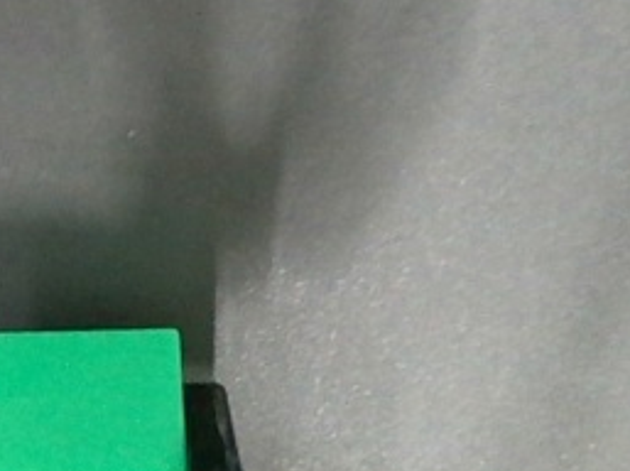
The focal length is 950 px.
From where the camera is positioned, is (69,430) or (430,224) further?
(430,224)

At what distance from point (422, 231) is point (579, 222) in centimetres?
2.4

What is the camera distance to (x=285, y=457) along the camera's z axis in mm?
177

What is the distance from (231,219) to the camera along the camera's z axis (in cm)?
15.6

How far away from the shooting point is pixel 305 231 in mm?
157

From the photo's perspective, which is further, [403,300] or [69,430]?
[403,300]

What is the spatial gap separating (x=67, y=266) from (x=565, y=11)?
0.09 m

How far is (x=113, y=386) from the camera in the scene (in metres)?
0.14

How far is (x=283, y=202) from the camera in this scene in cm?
15.5

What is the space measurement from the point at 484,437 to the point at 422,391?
14 mm

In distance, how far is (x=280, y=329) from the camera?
165 millimetres

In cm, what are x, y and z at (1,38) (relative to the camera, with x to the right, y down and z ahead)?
(-4.8, -3.0, 13.9)

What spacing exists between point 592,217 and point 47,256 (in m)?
0.09

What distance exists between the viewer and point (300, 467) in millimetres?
178

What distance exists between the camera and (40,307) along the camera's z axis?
0.529ft

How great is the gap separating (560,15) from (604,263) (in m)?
0.04

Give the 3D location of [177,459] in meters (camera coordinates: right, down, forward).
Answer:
(-0.019, 0.031, 0.133)

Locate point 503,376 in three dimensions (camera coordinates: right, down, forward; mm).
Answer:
(30, 23, 170)

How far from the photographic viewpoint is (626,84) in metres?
0.15
